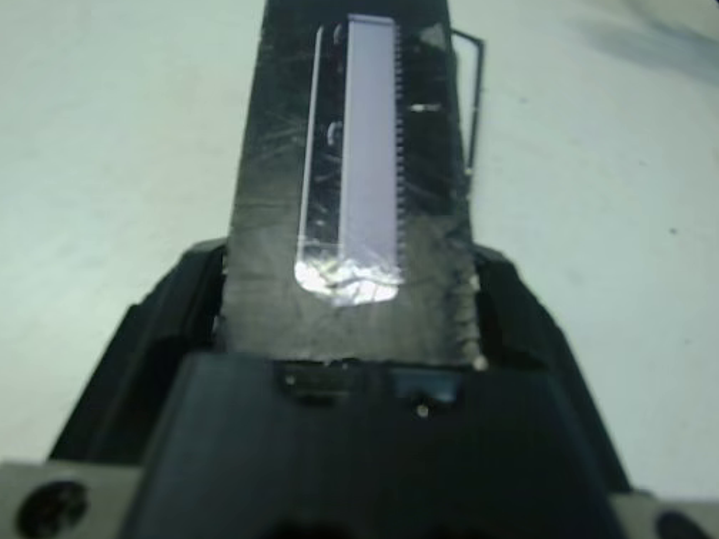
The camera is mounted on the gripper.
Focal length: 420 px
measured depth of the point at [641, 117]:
26.3 cm
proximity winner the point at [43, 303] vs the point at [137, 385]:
the point at [137, 385]
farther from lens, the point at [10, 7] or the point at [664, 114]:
the point at [664, 114]
